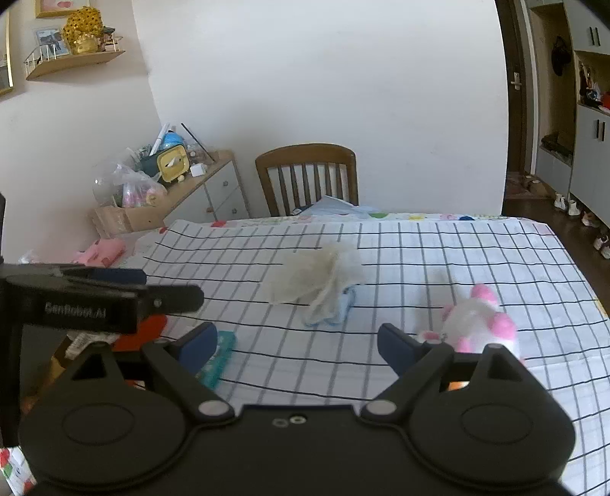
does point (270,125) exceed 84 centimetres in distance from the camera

Yes.

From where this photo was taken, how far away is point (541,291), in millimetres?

Approx. 315 millimetres.

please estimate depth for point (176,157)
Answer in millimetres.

Approx. 1044 millimetres.

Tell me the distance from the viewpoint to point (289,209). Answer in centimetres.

Approx. 131.7 centimetres.

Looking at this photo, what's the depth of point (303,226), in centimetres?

Approx. 59.7 centimetres.

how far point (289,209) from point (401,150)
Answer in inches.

Approx. 22.7 inches.

